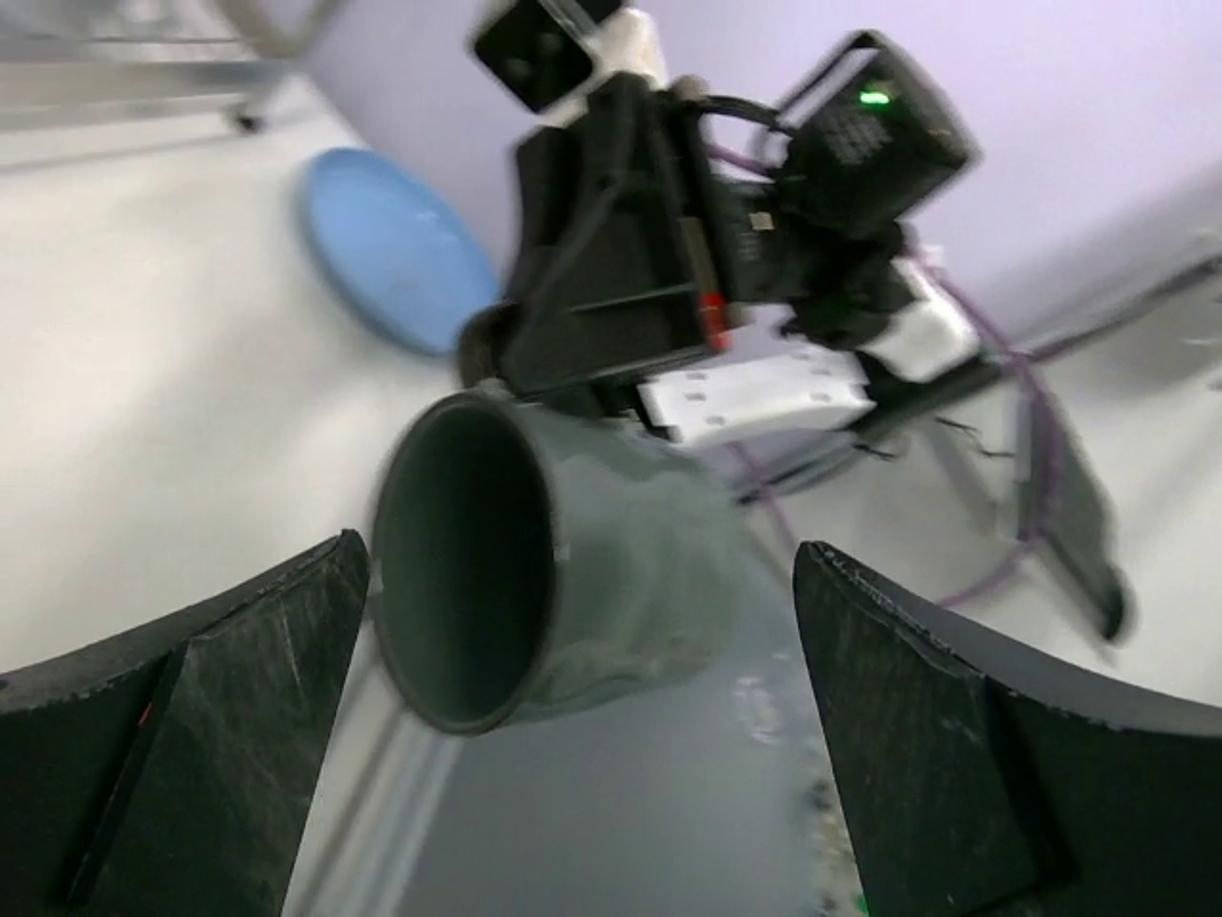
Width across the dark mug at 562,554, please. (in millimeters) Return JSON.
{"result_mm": 110}
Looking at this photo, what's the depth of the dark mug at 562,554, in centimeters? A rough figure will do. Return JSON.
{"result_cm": 17}
